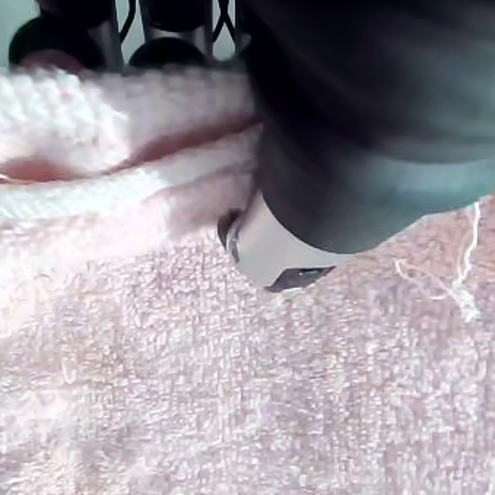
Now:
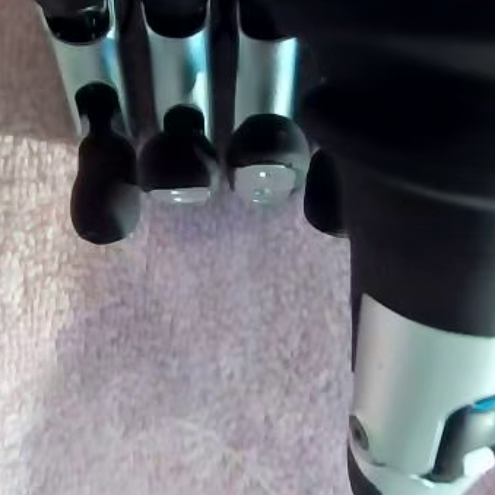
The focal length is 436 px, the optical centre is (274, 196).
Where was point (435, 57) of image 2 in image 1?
on the gripper
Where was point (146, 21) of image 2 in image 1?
on the gripper
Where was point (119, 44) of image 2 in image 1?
on the gripper
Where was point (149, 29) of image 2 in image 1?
on the gripper
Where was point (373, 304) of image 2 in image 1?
on the gripper
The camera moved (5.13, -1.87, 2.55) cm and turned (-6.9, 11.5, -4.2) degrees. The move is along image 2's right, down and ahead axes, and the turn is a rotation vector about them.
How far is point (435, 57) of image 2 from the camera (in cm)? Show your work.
Match in image 1: it moves with the camera, so can't triangulate
Depth ≈ 4.7 cm
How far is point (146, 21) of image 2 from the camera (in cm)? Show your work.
Match in image 1: it moves with the camera, so can't triangulate
Depth ≈ 10.3 cm
